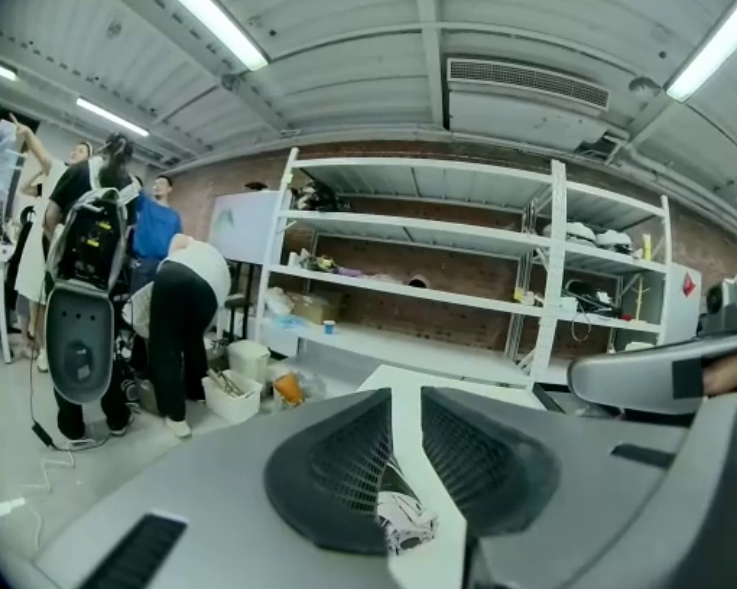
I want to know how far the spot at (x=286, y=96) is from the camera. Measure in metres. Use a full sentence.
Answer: The z-distance from the camera to the spot at (x=286, y=96) is 1.836 m.
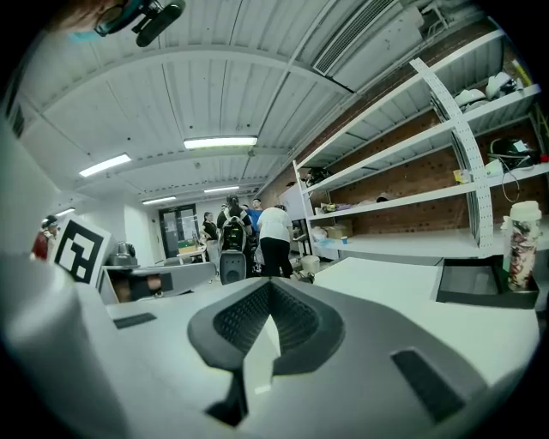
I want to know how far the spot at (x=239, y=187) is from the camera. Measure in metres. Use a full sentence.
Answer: The z-distance from the camera to the spot at (x=239, y=187) is 4.972 m.
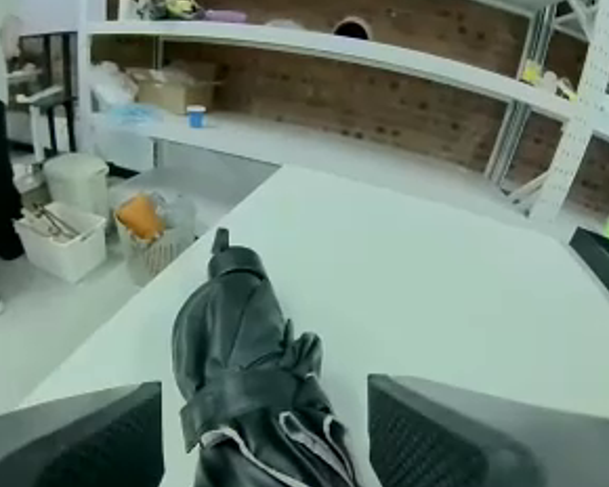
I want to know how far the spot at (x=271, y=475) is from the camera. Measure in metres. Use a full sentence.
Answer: The z-distance from the camera to the spot at (x=271, y=475) is 0.081 m.
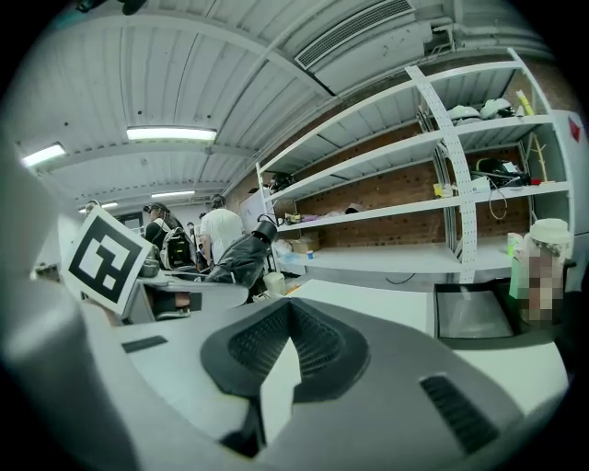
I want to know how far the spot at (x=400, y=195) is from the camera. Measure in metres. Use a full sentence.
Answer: The z-distance from the camera to the spot at (x=400, y=195) is 1.229 m.
